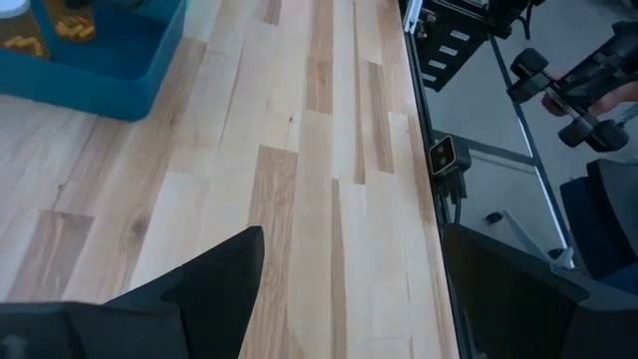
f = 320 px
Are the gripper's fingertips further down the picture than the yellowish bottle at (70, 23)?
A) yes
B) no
A
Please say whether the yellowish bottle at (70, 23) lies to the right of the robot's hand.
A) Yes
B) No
B
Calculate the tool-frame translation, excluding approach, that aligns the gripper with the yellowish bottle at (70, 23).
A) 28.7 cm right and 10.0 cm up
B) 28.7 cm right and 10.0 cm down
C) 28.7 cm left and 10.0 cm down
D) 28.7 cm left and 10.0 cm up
D
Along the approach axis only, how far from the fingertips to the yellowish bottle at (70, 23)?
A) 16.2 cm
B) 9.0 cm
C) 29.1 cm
C
